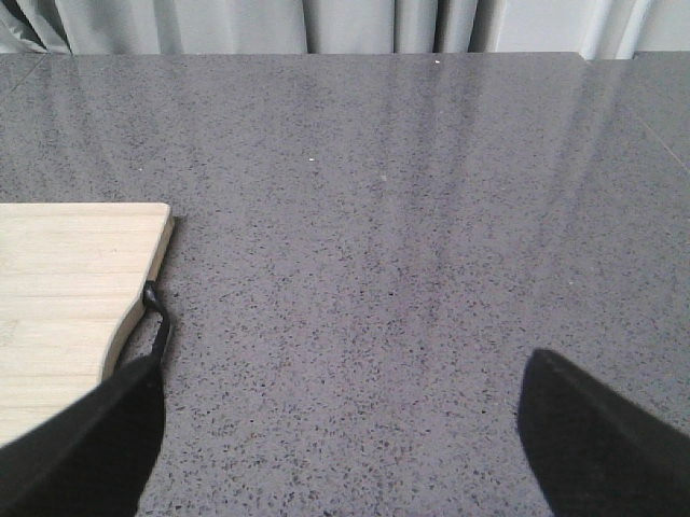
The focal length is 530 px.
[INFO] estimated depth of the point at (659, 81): 63.1 centimeters
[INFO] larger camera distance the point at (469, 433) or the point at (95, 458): the point at (469, 433)
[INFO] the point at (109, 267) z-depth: 35.8 centimeters
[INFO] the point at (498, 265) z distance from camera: 39.3 centimeters
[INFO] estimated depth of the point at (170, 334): 34.0 centimeters
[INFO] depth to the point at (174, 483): 27.0 centimeters
